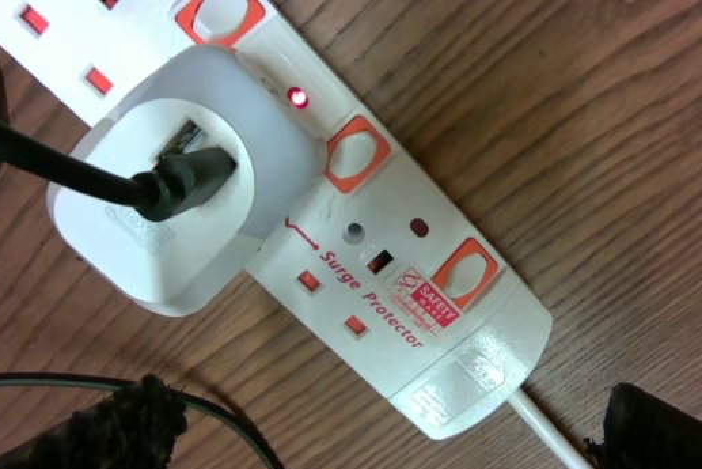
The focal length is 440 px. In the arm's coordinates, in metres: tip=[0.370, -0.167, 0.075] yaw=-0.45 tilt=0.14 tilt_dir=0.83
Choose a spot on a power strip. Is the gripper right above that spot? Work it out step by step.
Power strip: at (378, 264)
Going straight down, the gripper lands at: (388, 298)
Error right in the image ≈ -0.003 m
Error up in the image ≈ 0.012 m
Image right, in the arm's axes = (cos(yaw), sin(yaw)) = (cos(-0.45), sin(-0.45)) = (0.900, -0.435)
Image up, in the arm's axes = (-sin(yaw), cos(yaw)) = (0.435, 0.900)
Move = error right * image right + error up * image up = -0.003 * (0.900, -0.435) + 0.012 * (0.435, 0.900) = (0.003, 0.012) m
New position = tip + move = (0.370, -0.167) + (0.003, 0.012) = (0.373, -0.155) m
Distance to move = sqrt(0.003^2 + 0.012^2) = 0.012 m
Lined up (within 0.02 m)? 0.012 < 0.02, so yes
